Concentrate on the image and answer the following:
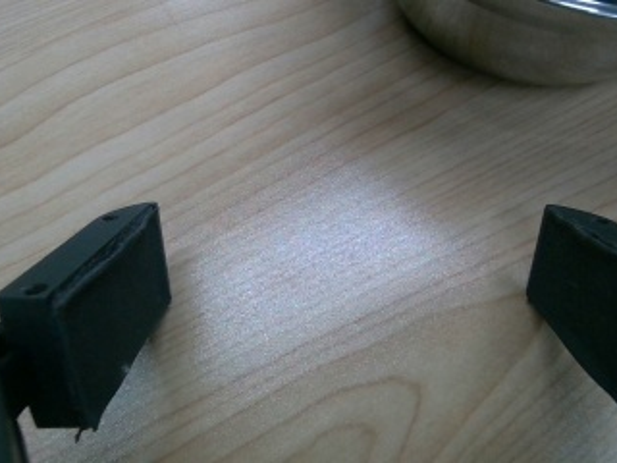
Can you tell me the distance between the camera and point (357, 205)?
112 mm

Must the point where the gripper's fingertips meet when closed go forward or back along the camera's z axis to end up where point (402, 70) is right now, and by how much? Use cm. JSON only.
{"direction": "forward", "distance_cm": 1.9}

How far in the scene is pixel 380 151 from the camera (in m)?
0.12

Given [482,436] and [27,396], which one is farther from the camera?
[482,436]

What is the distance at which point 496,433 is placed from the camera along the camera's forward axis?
91 mm

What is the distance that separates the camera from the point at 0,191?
0.12m

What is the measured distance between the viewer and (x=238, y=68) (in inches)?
5.15

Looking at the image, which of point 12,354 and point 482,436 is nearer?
point 12,354

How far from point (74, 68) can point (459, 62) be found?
0.12 m

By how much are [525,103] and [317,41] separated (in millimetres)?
68

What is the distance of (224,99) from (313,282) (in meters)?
0.06

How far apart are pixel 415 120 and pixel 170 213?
0.245 ft

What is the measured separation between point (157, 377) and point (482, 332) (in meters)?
0.08

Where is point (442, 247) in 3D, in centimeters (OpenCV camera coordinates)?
(3.5, 0.4, 10.8)

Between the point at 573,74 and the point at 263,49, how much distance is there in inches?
3.63

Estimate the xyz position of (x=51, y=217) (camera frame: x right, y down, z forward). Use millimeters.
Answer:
(-68, -4, 112)

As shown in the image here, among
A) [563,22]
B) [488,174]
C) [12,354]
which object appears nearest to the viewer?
[12,354]

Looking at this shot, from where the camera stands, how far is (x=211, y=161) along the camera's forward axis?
11.8 cm

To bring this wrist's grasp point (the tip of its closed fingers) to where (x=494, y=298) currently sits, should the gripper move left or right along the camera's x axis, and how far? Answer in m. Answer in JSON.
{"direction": "right", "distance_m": 0.033}

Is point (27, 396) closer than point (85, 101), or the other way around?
point (27, 396)

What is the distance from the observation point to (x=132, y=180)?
11.6cm

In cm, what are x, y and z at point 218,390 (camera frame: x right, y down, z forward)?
(-2.0, 3.6, 9.5)

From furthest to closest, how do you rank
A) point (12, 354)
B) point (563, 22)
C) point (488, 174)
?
point (488, 174) → point (563, 22) → point (12, 354)

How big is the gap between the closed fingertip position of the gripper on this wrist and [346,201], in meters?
0.01

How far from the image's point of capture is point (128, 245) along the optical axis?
7.6 cm

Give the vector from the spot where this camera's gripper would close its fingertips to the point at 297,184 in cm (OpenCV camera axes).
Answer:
(-1.6, -1.5, 0.4)

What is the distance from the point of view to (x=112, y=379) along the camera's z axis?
0.238ft
